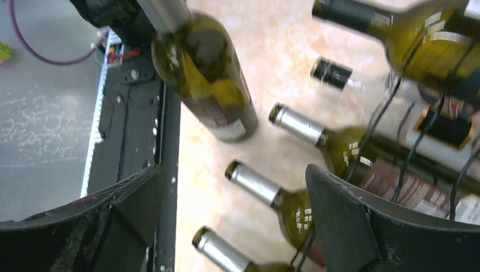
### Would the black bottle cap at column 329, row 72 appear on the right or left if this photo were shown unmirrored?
right

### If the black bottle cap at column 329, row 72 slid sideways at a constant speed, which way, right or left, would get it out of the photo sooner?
right

